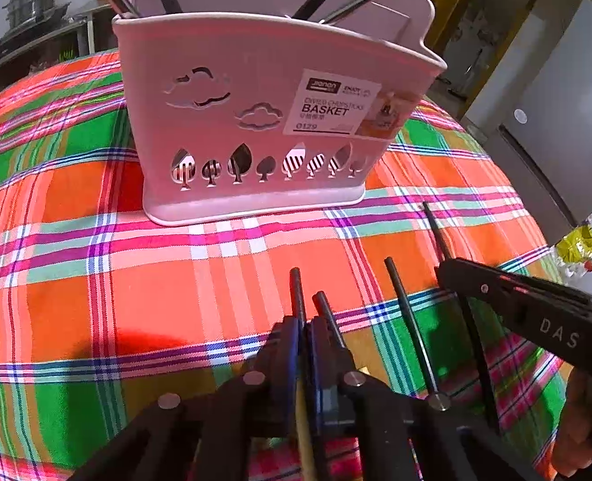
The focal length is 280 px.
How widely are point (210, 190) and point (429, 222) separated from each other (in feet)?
0.502

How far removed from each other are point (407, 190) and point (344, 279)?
0.339 ft

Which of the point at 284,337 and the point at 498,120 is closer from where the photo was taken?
the point at 284,337

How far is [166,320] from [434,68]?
6.73 inches

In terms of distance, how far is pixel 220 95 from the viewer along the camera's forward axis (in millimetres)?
91

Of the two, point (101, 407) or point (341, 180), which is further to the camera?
point (341, 180)

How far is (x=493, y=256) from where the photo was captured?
186 mm

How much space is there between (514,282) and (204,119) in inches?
6.45

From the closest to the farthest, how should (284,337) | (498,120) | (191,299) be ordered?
(284,337) → (191,299) → (498,120)

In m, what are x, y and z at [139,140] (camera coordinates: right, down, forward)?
(-0.068, -0.044, 0.099)

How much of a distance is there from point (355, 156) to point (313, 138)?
0.033 meters

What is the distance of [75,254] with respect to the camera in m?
0.113

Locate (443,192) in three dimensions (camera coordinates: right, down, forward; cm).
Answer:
(12.8, -4.4, 21.4)

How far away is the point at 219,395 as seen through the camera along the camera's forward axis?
0.224 ft

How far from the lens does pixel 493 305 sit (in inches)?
4.59

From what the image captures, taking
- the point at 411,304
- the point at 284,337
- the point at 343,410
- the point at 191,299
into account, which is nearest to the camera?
the point at 343,410

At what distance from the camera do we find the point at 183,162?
116 millimetres

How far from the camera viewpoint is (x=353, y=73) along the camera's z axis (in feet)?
0.316

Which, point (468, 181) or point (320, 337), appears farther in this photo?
point (468, 181)

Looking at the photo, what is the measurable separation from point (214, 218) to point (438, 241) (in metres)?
0.151

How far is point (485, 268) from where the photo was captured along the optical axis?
0.435ft

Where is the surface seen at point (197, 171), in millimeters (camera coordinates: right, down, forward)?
(-48, -34, 124)

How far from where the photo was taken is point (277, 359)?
0.087 m
